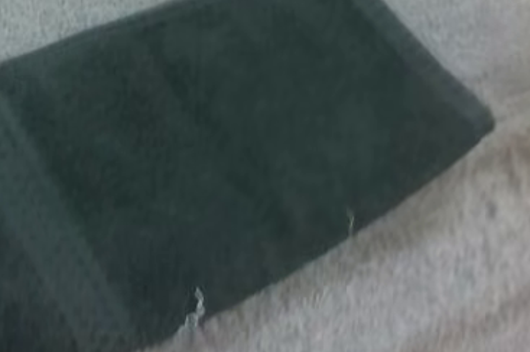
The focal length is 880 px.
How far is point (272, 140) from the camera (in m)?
0.392
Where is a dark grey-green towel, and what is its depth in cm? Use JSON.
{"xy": [52, 195], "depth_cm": 34.5}
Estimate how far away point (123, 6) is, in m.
0.400
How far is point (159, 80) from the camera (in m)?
0.386
